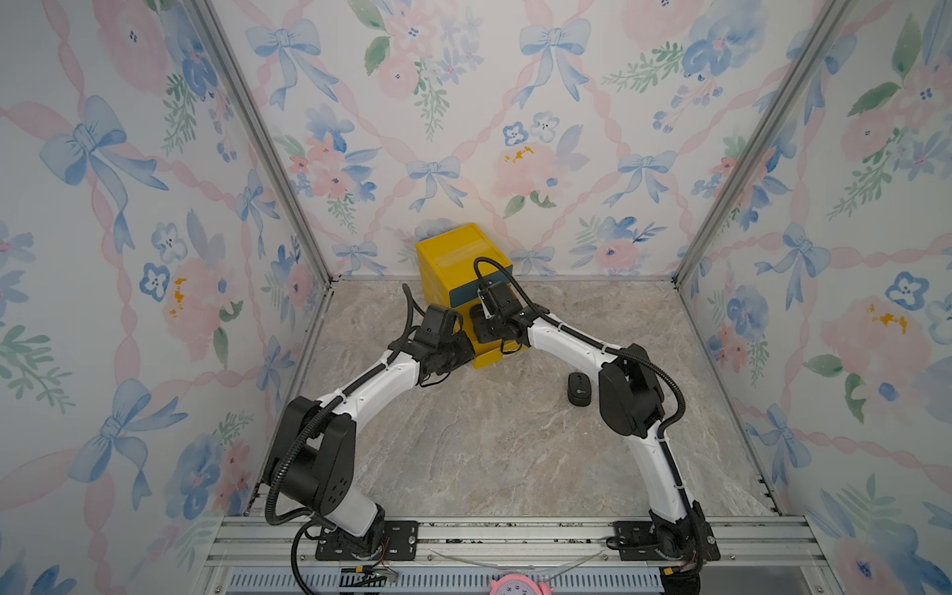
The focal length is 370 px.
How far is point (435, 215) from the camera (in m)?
1.09
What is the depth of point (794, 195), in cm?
82.8
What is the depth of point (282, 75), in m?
0.81
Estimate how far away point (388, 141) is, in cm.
93.2
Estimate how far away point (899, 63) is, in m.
0.61
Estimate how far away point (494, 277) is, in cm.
94.0
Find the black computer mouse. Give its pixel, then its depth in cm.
(579, 384), 96.7 cm
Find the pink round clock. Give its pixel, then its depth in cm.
(509, 583), 69.1 cm
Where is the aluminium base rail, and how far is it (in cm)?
(732, 554), 74.4 cm
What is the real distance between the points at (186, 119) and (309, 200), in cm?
36.6
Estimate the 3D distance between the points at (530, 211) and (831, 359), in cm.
76.0
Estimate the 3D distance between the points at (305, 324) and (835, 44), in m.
1.44
